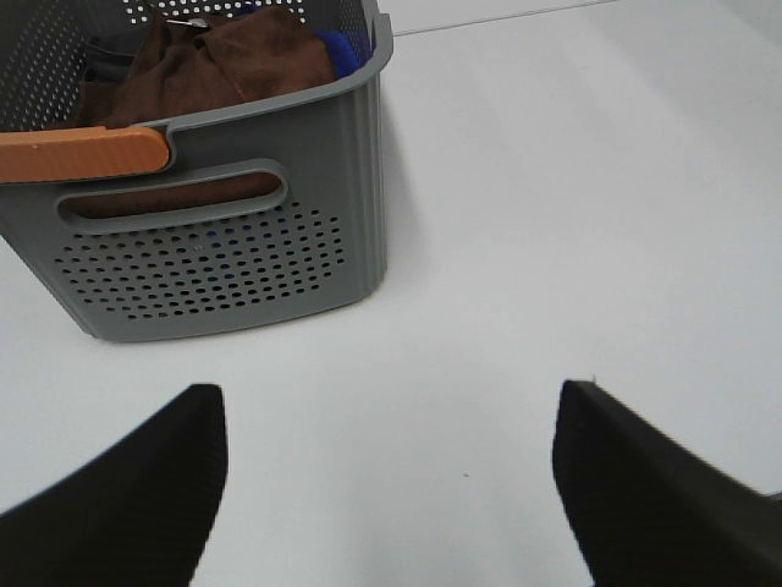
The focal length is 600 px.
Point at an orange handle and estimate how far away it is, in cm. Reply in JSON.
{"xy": [81, 153], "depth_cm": 28.5}
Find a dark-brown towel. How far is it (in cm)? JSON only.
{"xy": [208, 69], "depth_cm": 45.3}
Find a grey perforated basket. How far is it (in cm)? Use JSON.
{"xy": [233, 262], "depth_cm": 37.5}
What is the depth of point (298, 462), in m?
0.376
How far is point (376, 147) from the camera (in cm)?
35.9
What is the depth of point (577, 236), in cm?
48.7
